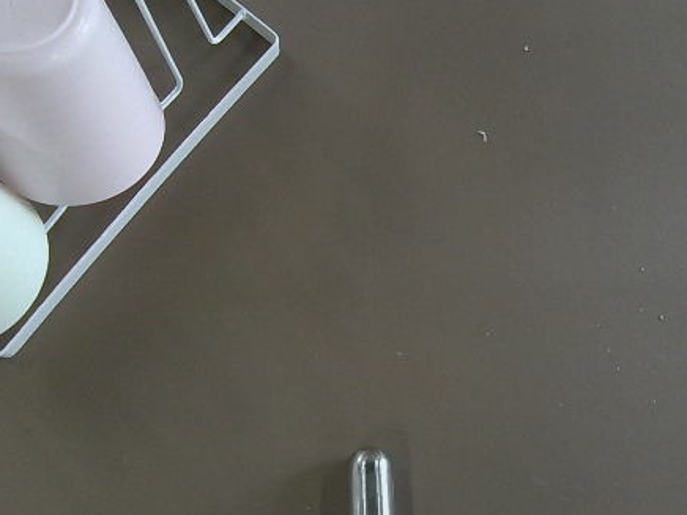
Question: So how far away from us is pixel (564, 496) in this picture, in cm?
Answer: 39.4

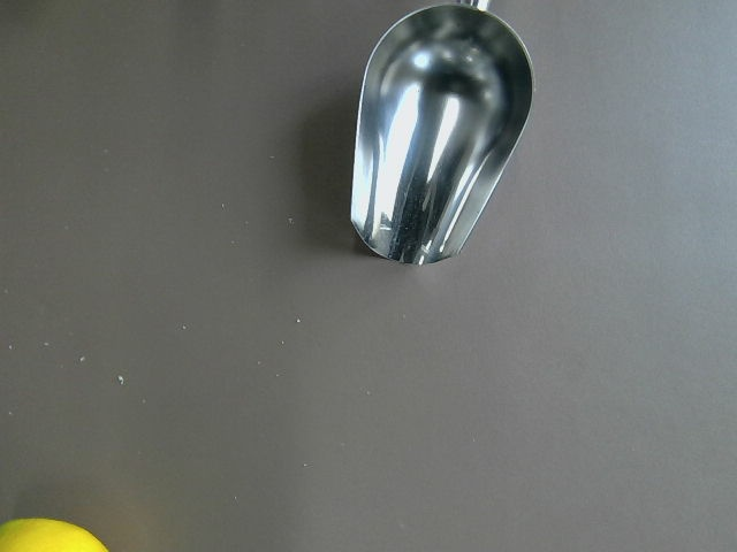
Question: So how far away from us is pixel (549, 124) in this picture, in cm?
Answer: 34.4

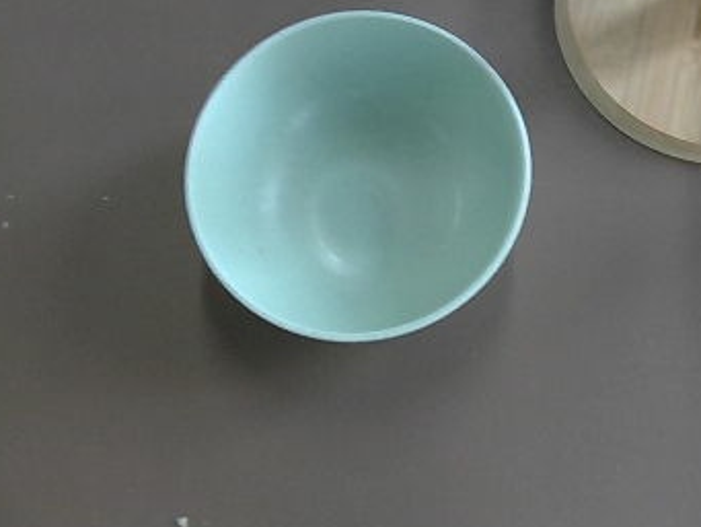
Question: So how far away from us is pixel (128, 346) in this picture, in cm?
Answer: 43.2

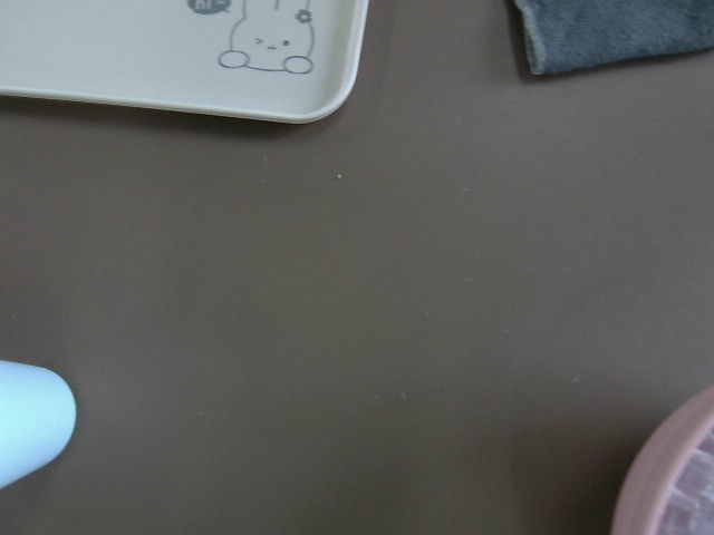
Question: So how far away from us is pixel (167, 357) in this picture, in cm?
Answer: 29.7

